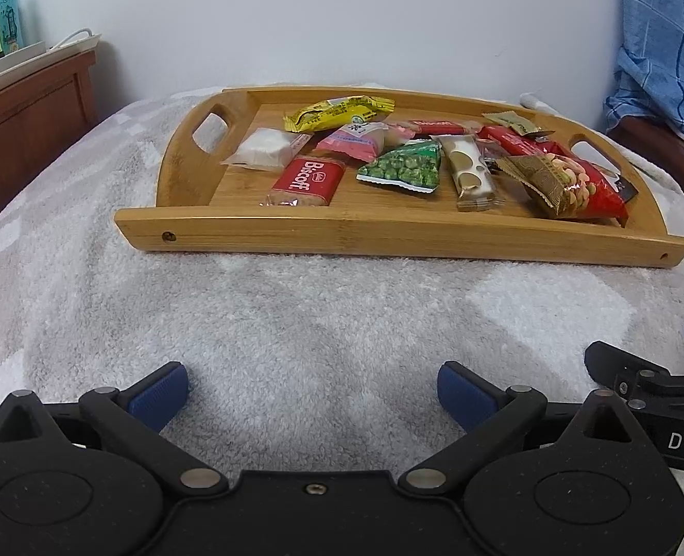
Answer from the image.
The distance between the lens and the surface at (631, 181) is 24.2 cm.
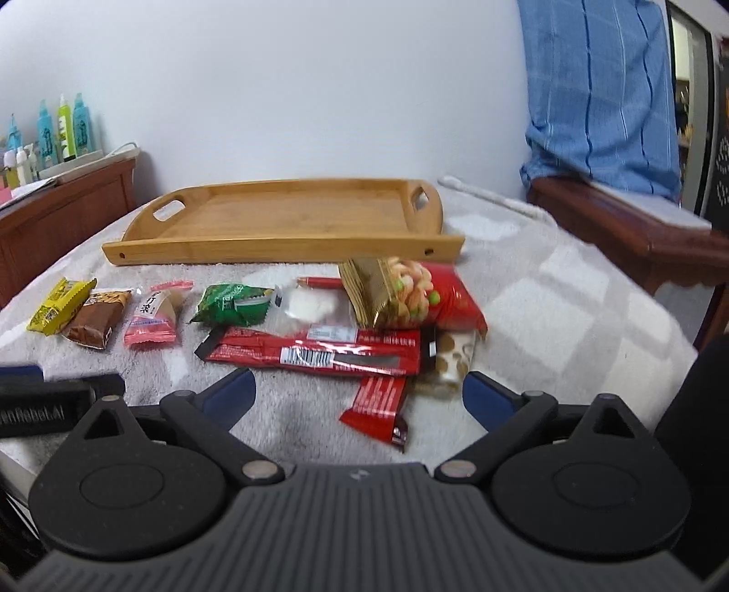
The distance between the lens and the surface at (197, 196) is 46.9 cm.
